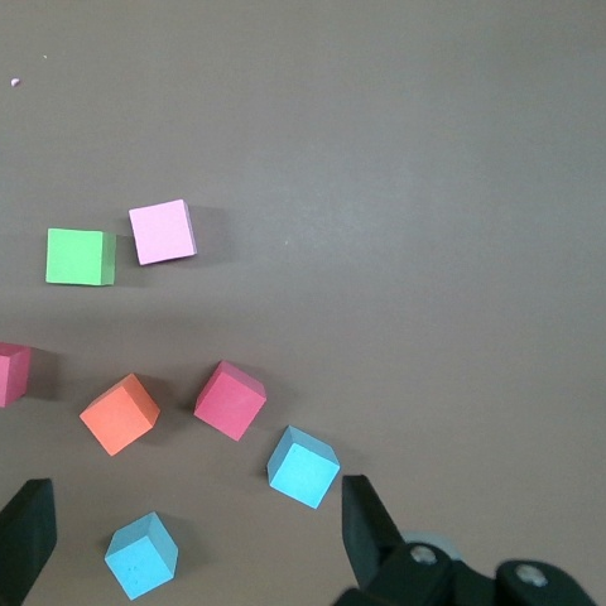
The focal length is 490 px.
Calling sorted(objects, key=lambda o: o.y) on pixel coordinates with y pointing down, which is first, the orange block located at (123, 413) or the pale pink block located at (162, 226)?
the pale pink block
Would nudging the camera rightward bring the orange block located at (123, 413) closer to the middle of the view?
no
Which vertical rule-of-thirds line is the green block located at (81, 258) nearer to: right or left?
left
